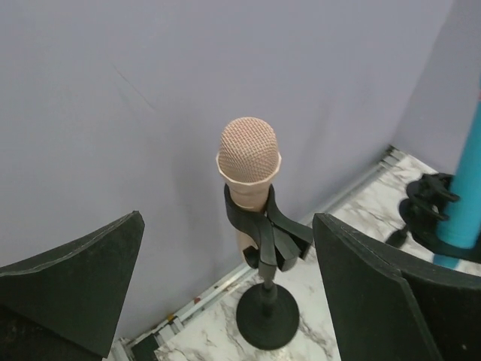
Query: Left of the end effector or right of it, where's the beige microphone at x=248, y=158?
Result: right
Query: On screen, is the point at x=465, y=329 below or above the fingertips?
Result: below
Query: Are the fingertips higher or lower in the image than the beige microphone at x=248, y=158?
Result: lower
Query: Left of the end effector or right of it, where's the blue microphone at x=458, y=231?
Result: right
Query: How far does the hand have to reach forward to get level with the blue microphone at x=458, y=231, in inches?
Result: 2.2 inches
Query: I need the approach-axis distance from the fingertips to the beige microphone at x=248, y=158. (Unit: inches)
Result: 2.3 inches
